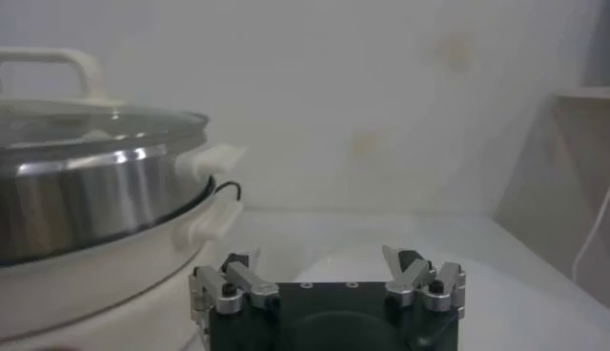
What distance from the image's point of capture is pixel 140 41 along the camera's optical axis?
587 millimetres

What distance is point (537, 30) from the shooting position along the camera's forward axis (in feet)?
1.802

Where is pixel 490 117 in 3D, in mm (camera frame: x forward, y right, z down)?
(597, 350, -122)

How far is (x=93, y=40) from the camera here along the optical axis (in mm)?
597

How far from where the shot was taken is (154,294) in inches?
10.26

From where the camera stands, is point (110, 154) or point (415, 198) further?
point (415, 198)

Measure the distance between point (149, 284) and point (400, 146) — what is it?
0.501 m

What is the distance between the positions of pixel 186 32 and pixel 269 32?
0.506 ft

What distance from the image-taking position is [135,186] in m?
0.254

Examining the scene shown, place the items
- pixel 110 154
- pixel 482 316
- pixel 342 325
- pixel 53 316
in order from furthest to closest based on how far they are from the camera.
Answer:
pixel 482 316, pixel 110 154, pixel 53 316, pixel 342 325

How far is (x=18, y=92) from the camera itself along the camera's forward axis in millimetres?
633

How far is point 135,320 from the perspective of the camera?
0.248 m

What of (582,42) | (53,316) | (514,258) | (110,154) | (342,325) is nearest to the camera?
(342,325)

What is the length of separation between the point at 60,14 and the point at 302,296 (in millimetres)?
727

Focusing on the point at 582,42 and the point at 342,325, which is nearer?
the point at 342,325

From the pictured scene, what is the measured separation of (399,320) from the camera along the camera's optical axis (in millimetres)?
136

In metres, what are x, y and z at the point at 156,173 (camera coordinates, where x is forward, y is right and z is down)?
(0.259, -0.125, -0.007)

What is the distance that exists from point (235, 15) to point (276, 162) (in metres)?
0.276

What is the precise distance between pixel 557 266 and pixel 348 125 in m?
0.560

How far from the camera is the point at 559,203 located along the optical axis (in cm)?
64.2

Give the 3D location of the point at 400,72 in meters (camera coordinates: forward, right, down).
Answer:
(0.574, 0.171, -0.199)

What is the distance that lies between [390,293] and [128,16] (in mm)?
672

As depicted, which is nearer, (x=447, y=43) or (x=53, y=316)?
(x=53, y=316)
